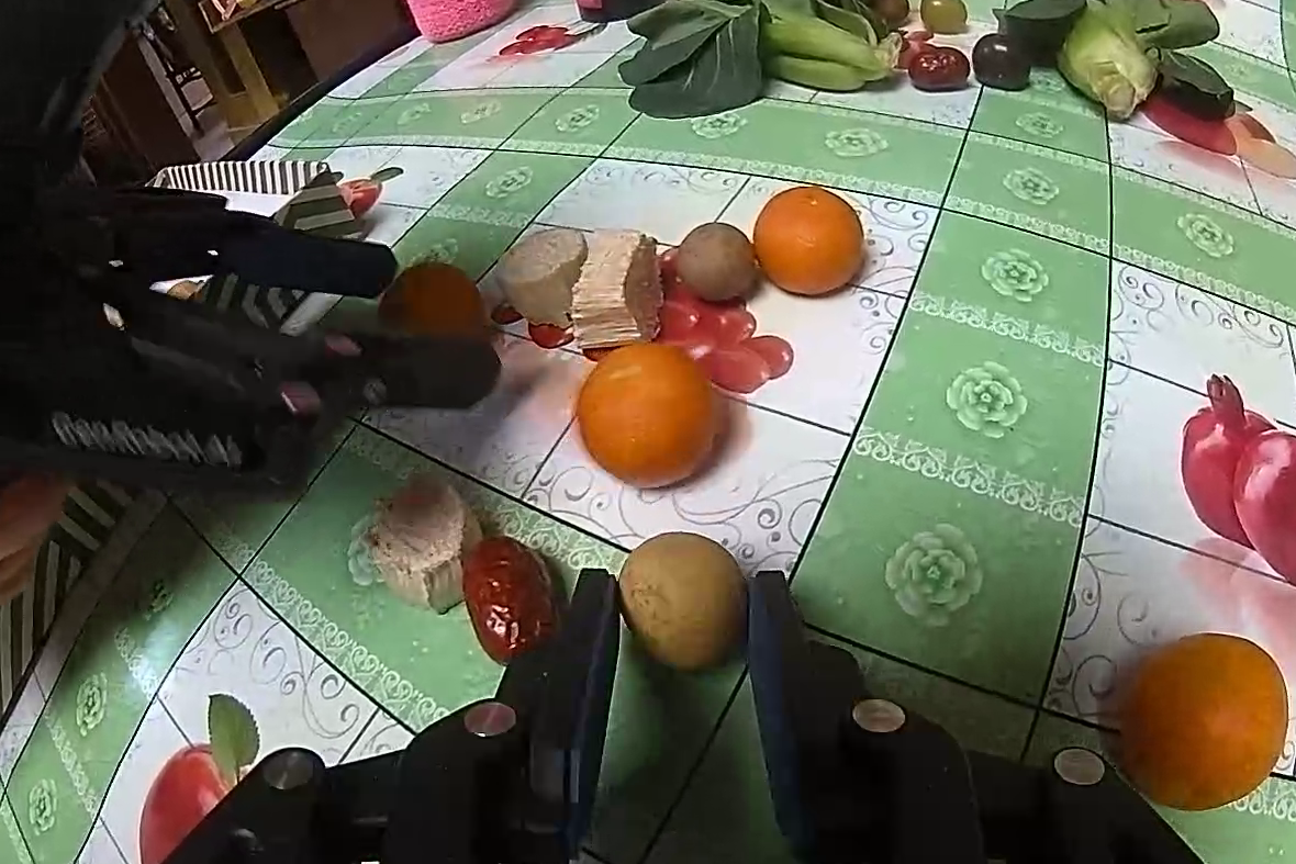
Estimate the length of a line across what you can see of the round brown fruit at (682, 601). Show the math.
Real size ≈ 2.4 cm
Endpoints: (682, 533), (682, 671)
Size in the image = 671 − 533 = 138 px
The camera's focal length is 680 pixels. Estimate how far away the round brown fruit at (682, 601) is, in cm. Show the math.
Distance = focal length × real size / size in the image = 680 × 2.4 / 138 = 11.8 cm
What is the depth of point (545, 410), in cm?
17.7
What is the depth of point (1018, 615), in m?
0.121
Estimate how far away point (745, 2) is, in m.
0.272
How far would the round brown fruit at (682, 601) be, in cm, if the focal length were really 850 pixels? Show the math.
Distance = focal length × real size / size in the image = 850 × 2.4 / 138 = 14.8 cm
